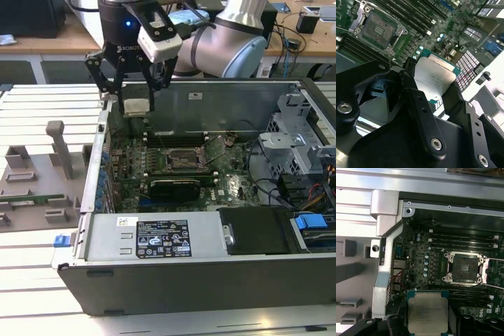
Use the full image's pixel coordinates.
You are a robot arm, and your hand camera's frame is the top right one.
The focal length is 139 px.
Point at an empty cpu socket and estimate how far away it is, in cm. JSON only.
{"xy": [379, 29], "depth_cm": 28.5}
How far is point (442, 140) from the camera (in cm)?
6.8
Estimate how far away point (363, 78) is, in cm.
8.7
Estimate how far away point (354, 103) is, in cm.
6.8
